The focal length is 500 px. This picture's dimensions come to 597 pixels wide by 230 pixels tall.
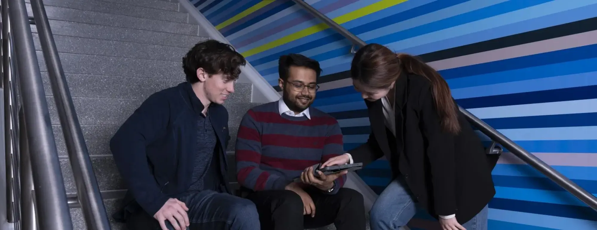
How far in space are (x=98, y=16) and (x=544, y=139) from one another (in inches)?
120

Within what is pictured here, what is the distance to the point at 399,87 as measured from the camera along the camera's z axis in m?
1.85

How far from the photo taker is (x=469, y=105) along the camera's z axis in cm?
203

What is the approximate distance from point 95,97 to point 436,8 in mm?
1835

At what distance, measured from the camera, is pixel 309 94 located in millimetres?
2287

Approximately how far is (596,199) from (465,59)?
696 millimetres

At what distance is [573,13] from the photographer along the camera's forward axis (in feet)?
5.32

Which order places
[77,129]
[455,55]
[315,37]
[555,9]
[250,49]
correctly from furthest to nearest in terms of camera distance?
1. [250,49]
2. [315,37]
3. [455,55]
4. [555,9]
5. [77,129]

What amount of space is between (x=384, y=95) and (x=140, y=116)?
888 mm

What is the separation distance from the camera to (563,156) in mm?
1734

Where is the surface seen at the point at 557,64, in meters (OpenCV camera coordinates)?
(0.88, -0.17, 1.70)

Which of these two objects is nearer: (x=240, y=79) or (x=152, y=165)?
(x=152, y=165)

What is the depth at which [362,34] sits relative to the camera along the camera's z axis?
8.00ft

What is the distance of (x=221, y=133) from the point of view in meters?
2.02

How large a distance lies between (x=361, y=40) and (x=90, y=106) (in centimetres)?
138

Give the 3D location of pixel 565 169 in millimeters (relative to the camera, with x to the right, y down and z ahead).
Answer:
(924, 188, 1730)

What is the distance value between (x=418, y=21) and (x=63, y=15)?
2578 millimetres

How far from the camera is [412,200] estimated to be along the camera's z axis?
195cm

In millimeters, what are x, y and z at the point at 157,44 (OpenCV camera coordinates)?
(-962, -478, 3418)

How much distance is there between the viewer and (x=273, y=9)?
304cm

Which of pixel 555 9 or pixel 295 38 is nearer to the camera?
pixel 555 9

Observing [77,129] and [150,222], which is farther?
[150,222]

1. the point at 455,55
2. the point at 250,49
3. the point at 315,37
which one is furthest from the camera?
the point at 250,49
